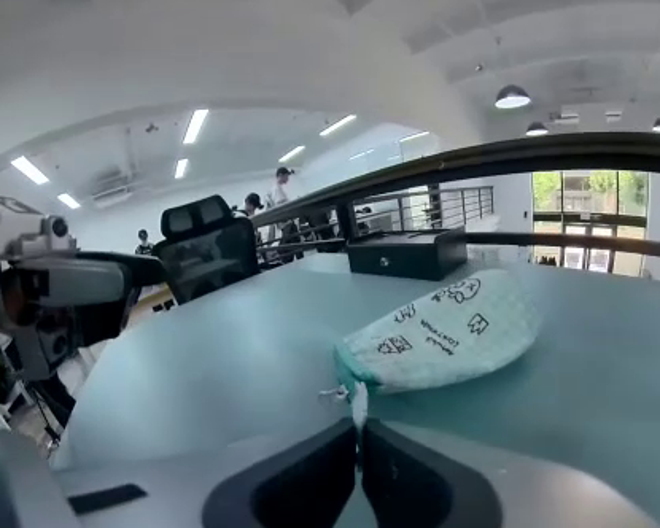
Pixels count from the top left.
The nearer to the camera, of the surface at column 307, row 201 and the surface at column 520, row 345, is the surface at column 520, row 345.
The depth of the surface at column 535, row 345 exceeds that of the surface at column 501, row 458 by 9.1 cm.
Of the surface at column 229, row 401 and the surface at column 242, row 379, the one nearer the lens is the surface at column 229, row 401.
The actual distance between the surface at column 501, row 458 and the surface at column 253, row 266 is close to 126.0 cm.
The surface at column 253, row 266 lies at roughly 125.0 cm from the camera.
